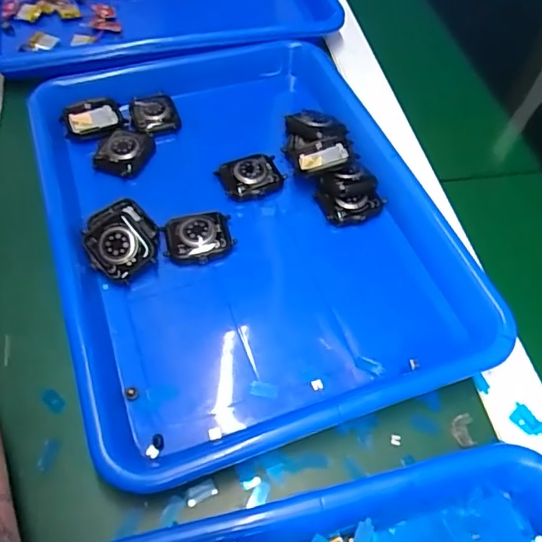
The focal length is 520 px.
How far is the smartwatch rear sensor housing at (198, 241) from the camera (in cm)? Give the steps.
Edges: (165, 241), (234, 241)
Real size ≈ 4.8 cm
Size in the image = 234 − 165 = 69 px
Depth = focal length × real size / size in the image = 520 × 4.8 / 69 = 36.2 cm
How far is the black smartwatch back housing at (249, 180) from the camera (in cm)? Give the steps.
Edges: (222, 186), (279, 170)
Real size ≈ 4.5 cm
Size in the image = √((279 − 222)² + (186 − 170)²) = 59 px
Depth = focal length × real size / size in the image = 520 × 4.5 / 59 = 39.7 cm
